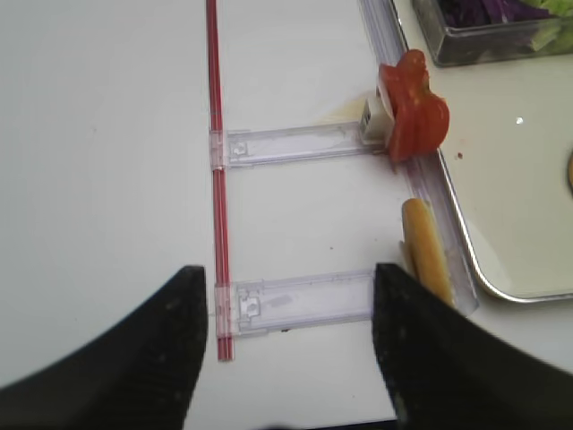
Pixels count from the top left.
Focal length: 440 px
Fingertips to the tomato slices near 413,118: how far (cm)? 24.4
